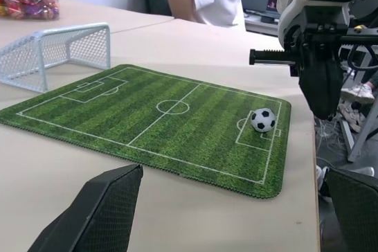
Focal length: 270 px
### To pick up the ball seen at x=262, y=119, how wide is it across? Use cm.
2.2

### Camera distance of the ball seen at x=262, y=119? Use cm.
25.3

